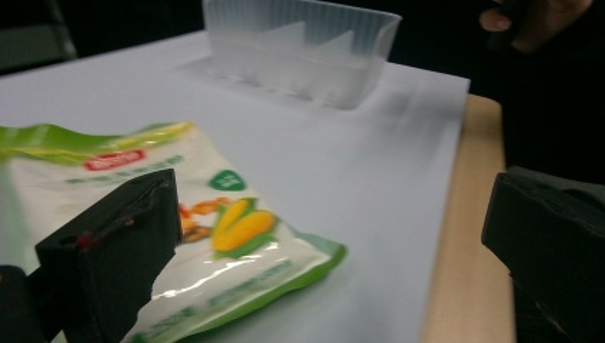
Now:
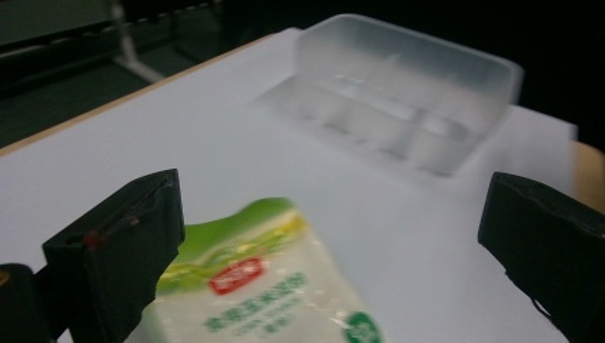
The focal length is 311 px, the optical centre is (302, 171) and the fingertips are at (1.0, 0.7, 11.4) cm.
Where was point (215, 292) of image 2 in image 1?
[89, 168]
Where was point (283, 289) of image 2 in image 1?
[159, 165]
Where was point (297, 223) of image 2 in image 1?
[186, 127]
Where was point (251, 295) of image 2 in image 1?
[126, 169]
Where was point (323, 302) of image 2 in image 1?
[195, 170]
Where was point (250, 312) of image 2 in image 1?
[119, 177]
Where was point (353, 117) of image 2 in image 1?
[262, 67]
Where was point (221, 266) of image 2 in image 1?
[101, 154]
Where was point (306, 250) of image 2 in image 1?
[189, 142]
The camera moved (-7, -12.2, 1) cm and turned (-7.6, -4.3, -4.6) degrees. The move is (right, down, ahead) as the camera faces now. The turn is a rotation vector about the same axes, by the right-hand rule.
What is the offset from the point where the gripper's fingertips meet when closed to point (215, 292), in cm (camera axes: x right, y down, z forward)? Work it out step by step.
Match in image 1: (89, 168)
Lens distortion: small
Corrected for the turn = (89, 168) rotated by (7.6, 4.3, 4.6) degrees = (122, 112)
Parallax in y = 112 - 292 = -180 px
Pixels from centre = 112 - 171 = -59 px
Depth = (focal length · move down - pixels from centre · move ahead) / parallax = (311 · (-12.2) - (-59) · 1) / (-180) = (-3794.2 - (-59)) / (-180) = -3735.2 / (-180) = 20.8 cm
Right of the camera = (x - centre x) · depth / focal length = (215 - 302) · 20.8 / 311 = -5.8 cm
Down from the camera = (y - centre y) · depth / focal length = (292 - 171) · 20.8 / 311 = 8.1 cm
Offset = (right, down, depth) - fingertips = (-5.8, 8.1, 20.8) - (1.0, 0.7, 11.4) = (-6.8, 7.4, 9.4) cm
Between the fingers? no
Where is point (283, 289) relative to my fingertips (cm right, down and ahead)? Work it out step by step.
Match in image 1: (159, 165)
Lens distortion: small
Corrected for the turn = (159, 165) rotated by (7.6, 4.3, 4.6) degrees = (187, 114)
Parallax in y = 114 - 289 = -175 px
Pixels from centre = 114 - 171 = -57 px
Depth = (focal length · move down - pixels from centre · move ahead) / parallax = (311 · (-12.2) - (-57) · 1) / (-175) = (-3794.2 - (-57)) / (-175) = -3737.2 / (-175) = 21.4 cm
Right of the camera = (x - centre x) · depth / focal length = (283 - 302) · 21.4 / 311 = -1.3 cm
Down from the camera = (y - centre y) · depth / focal length = (289 - 171) · 21.4 / 311 = 8.1 cm
Offset = (right, down, depth) - fingertips = (-1.3, 8.1, 21.4) - (1.0, 0.7, 11.4) = (-2.3, 7.4, 10.0) cm
Between the fingers? no
